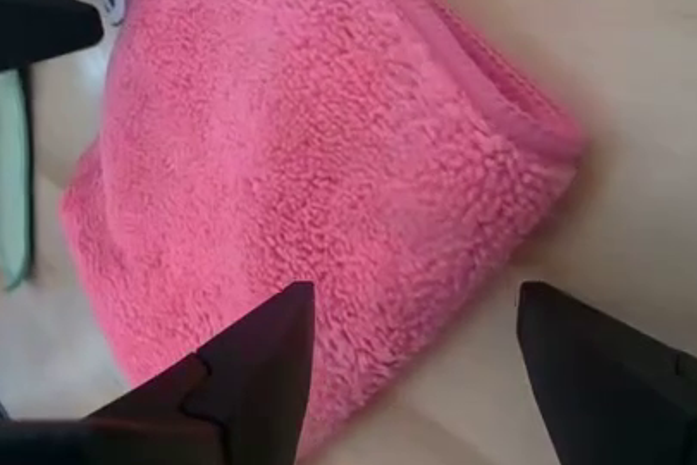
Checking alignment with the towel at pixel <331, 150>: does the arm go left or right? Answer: Left
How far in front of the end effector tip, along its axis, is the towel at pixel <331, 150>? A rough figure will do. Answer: Approximately 4 cm
